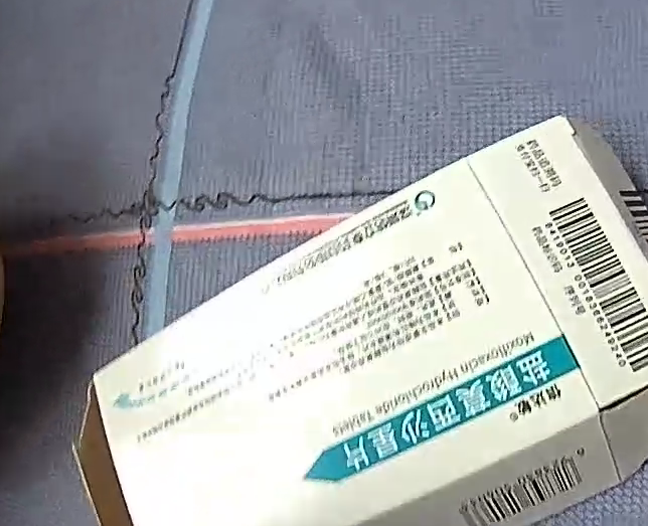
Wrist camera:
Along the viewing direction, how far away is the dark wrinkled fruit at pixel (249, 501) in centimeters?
I can't answer that: there isn't a dark wrinkled fruit in the photo.
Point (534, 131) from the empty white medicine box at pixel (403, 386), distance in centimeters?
6 cm
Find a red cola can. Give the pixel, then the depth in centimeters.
I can't answer that: there isn't a red cola can in the photo.
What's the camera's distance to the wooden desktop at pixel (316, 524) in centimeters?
I don't see any wooden desktop in this image.
